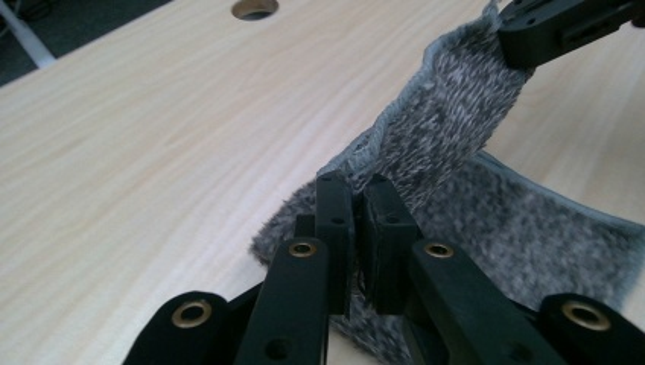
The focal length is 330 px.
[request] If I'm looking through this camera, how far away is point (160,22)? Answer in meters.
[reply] 0.337 meters.
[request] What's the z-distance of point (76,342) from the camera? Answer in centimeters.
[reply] 16.7 centimeters.
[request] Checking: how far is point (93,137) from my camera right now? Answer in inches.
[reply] 9.7 inches.
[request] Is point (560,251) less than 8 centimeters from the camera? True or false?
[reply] False.
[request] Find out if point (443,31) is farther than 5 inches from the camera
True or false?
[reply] True.
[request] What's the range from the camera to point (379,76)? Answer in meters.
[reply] 0.278 meters.
